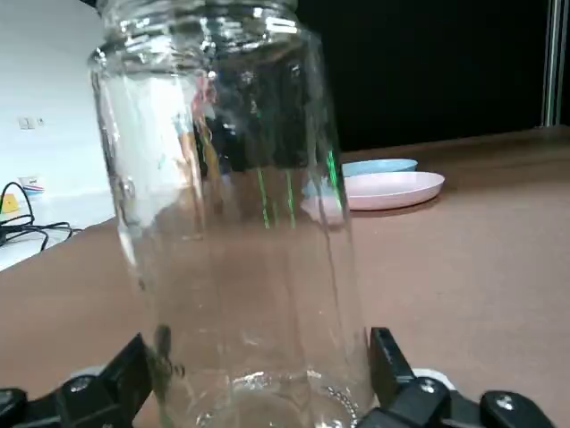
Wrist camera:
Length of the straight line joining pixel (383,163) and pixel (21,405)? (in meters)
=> About 0.695 meters, straight-line.
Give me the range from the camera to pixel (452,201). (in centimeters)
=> Maybe 45.2 centimeters.
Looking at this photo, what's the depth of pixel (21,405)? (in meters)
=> The depth is 0.092 meters.
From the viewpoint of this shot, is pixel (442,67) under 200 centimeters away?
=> Yes
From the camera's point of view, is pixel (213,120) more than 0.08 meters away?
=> Yes
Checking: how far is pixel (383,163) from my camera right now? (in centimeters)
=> About 71.2 centimeters.
